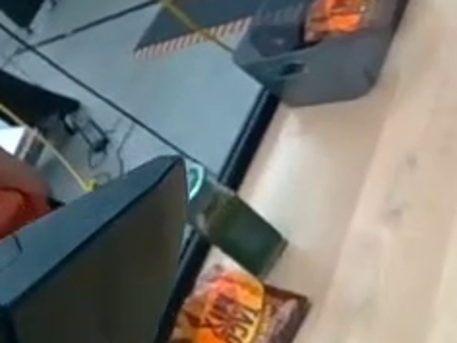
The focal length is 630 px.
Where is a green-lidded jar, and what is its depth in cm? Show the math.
Position in the image: (225, 219)
Opposite edges: (208, 241), (242, 199)
Size in the image = sqrt((242 - 208)**2 + (241 - 199)**2) = 54 px
Physical size ~ 4.2 cm
Distance = focal length * physical size / size in the image = 630 * 4.2 / 54 = 49.0 cm
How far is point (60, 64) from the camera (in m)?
4.290
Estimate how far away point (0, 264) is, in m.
0.067
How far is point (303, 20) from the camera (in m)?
0.749
